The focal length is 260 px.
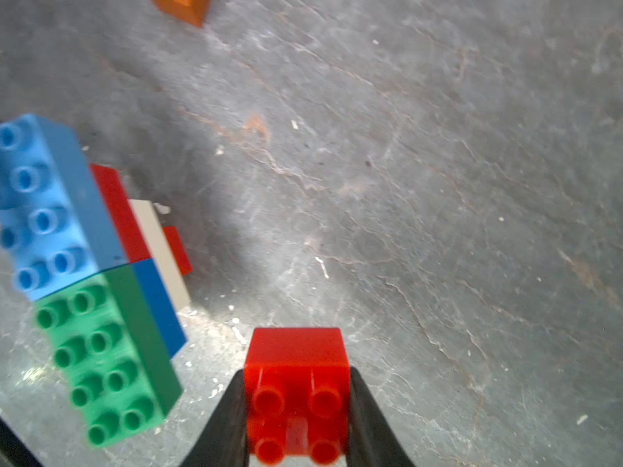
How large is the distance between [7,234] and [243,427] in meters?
0.12

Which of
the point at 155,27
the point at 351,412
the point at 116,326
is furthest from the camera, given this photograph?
the point at 155,27

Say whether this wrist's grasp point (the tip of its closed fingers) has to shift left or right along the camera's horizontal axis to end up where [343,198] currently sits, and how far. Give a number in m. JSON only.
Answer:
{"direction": "right", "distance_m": 0.026}

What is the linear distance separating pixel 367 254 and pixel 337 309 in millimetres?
41

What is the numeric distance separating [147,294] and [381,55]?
0.630 feet

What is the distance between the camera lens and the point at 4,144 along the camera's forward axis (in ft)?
0.30

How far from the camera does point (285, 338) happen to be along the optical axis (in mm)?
89

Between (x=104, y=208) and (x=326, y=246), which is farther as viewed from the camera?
(x=326, y=246)

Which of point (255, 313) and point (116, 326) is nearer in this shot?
point (116, 326)

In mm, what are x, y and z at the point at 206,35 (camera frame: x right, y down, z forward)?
(-69, -122, 168)

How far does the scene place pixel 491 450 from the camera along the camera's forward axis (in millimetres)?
194

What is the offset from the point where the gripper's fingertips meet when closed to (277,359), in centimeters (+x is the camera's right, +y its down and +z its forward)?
(-0.5, -1.5, -1.6)

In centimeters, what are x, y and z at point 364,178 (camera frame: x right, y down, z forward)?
(3.5, -3.4, 17.9)

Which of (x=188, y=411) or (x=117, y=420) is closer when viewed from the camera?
(x=117, y=420)

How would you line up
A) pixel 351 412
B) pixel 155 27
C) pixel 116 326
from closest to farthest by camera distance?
pixel 351 412
pixel 116 326
pixel 155 27

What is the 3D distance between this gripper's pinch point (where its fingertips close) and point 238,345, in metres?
0.10

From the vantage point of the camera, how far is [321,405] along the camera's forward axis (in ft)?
0.25

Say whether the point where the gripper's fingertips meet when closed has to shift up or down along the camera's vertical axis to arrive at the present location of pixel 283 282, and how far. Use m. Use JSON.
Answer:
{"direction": "up", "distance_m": 0.019}

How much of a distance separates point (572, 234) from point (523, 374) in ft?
0.31

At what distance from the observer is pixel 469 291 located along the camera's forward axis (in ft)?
0.61

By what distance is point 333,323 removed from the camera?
0.18 m

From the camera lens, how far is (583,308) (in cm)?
19.0

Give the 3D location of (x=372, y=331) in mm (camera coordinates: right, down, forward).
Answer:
(42, 63, 185)

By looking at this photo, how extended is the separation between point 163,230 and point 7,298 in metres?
0.13

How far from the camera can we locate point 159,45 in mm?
167

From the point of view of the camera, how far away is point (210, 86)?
171mm

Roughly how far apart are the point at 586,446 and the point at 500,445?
0.194 ft
